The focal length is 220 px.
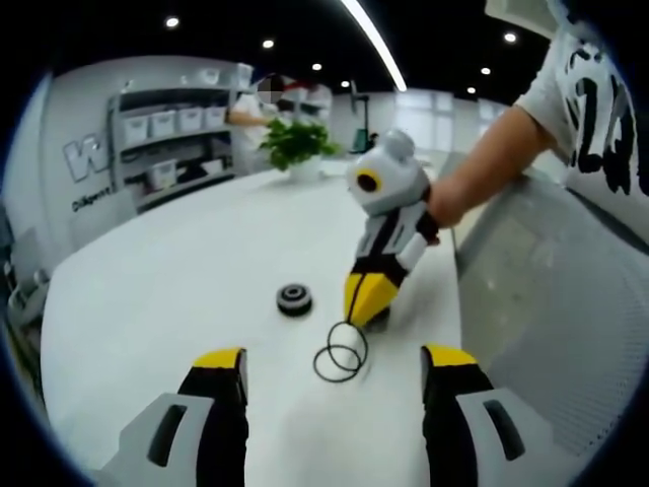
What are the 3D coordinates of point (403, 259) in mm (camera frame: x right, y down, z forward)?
(62, 9, 178)

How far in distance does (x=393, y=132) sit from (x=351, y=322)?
188 mm

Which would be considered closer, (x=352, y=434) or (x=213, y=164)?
(x=352, y=434)

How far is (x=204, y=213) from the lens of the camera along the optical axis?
0.62 meters

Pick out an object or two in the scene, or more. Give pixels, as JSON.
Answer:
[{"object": "rings", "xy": [342, 358]}]

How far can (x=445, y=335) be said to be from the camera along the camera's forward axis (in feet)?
0.66

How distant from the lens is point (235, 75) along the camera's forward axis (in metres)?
1.85

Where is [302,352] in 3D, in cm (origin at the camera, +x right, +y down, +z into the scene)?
(-2.8, 10.1, 19.3)

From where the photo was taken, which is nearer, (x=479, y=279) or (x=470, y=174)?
(x=470, y=174)

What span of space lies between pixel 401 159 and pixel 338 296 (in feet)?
0.58

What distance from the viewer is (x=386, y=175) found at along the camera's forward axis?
0.19m

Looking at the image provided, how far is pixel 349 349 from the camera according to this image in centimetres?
19.5

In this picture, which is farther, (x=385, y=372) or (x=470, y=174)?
(x=470, y=174)

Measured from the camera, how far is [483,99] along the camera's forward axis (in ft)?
10.34

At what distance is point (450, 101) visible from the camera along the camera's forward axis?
11.853 feet

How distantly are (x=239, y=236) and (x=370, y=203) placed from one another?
32.2 cm

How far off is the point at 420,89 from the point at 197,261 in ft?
18.66

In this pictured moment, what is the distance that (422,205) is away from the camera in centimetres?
19.3
